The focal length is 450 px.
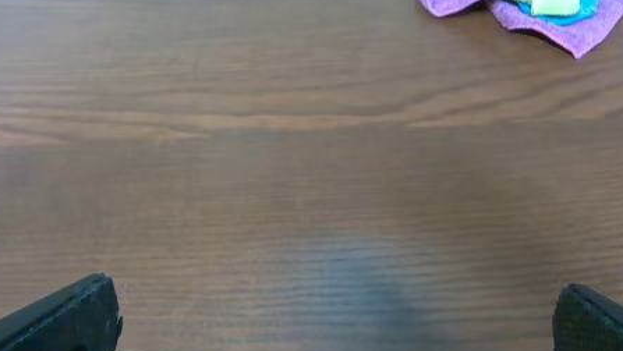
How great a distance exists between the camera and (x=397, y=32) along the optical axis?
0.39 metres

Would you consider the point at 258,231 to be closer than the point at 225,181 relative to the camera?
Yes

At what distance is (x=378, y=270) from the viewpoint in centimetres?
24.8

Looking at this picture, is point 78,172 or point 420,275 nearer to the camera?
point 420,275

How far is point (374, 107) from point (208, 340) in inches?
7.58

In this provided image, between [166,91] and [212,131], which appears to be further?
[166,91]

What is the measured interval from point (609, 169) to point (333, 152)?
177mm

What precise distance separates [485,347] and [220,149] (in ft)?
0.67

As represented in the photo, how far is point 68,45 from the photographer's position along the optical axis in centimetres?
42.4

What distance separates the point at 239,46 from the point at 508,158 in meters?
0.24

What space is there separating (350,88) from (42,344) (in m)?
0.30

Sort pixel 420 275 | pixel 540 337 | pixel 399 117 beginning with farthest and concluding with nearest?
pixel 399 117 > pixel 420 275 > pixel 540 337

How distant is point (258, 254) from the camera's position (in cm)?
26.3

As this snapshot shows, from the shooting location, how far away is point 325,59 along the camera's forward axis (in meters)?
0.38

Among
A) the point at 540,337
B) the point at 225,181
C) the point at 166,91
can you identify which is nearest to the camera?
the point at 540,337

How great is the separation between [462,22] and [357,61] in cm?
11.0

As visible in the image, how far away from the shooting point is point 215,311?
0.797ft

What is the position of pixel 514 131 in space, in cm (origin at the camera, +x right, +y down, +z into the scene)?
(14.1, -3.0, 30.5)

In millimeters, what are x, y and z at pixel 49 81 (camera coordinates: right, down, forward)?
(-223, -80, 390)

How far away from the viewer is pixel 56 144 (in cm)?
33.8

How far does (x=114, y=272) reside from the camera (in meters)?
0.26

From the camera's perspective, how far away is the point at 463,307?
9.09 inches

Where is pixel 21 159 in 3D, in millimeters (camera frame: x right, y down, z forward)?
(-206, -12, 330)
